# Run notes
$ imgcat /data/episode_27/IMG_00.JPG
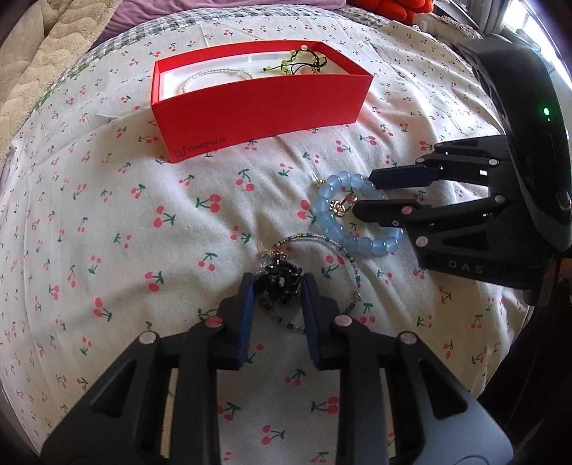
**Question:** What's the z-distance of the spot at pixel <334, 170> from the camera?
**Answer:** 16.3 centimetres.

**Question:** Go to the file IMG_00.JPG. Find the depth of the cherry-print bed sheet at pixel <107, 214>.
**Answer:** 12.5 centimetres.

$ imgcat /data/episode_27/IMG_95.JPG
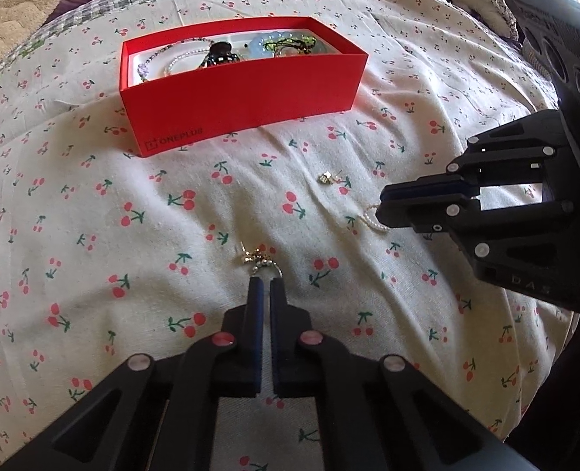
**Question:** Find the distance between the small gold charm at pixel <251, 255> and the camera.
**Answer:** 14.3 centimetres.

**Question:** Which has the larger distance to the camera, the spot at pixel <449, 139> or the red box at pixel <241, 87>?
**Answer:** The spot at pixel <449, 139>.

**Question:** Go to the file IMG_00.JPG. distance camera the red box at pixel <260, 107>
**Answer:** 14.4 centimetres.

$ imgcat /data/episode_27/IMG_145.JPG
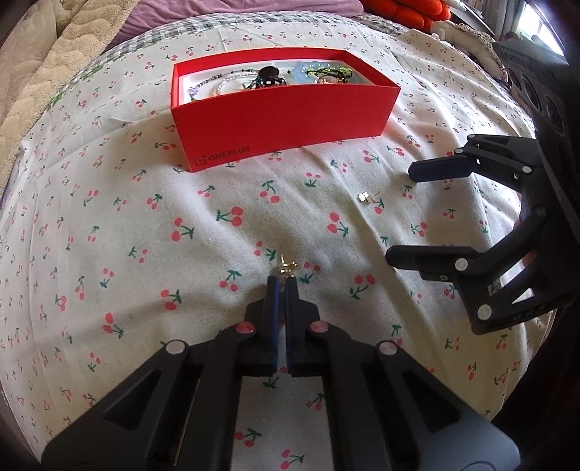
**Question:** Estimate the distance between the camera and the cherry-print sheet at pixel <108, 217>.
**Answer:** 12.6 centimetres.

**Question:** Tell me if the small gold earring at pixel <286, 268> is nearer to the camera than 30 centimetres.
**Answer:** Yes.

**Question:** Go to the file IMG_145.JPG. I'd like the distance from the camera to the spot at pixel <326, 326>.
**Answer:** 7.9 centimetres.

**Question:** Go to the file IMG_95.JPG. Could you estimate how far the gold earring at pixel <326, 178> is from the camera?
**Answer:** 17.3 centimetres.

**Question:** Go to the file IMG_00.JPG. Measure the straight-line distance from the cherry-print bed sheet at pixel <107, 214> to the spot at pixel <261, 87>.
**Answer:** 14.1 centimetres.

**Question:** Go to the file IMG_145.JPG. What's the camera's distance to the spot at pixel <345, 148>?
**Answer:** 16.9 centimetres.

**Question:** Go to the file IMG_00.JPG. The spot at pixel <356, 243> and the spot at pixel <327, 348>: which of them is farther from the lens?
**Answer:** The spot at pixel <356, 243>.

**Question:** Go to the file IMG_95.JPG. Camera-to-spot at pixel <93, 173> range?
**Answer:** 13.7 centimetres.

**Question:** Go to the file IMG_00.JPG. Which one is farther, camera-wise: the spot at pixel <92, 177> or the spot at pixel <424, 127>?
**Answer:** The spot at pixel <424, 127>.

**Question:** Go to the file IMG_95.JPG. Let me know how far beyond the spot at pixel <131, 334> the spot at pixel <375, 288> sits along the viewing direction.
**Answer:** 3.3 centimetres.

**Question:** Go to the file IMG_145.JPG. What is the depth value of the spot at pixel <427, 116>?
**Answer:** 19.4 centimetres.

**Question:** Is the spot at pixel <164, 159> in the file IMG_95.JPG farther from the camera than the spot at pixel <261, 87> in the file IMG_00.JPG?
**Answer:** Yes.

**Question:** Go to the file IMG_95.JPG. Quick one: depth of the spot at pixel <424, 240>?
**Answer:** 16.2 centimetres.

